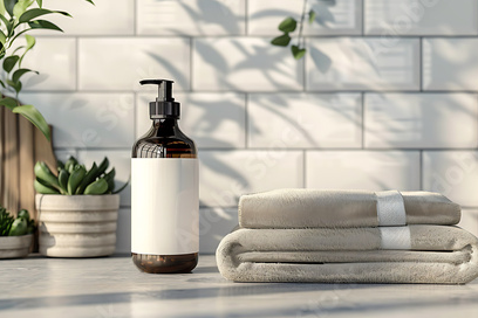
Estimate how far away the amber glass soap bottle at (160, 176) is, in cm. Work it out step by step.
Edges: (165, 79), (164, 273)
True size ≈ 24.5 cm
Apparent size = √((165 − 164)² + (273 − 79)²) = 194 px
Focal length ≈ 540 px
Depth = focal length × true size ÷ apparent size = 540 × 24.5 ÷ 194 = 68.2 cm
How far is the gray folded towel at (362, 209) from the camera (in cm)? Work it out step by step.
Edges: (238, 209), (460, 209)
True size ≈ 26.3 cm
Apparent size = 460 − 238 = 222 px
Depth = focal length × true size ÷ apparent size = 540 × 26.3 ÷ 222 = 64.0 cm
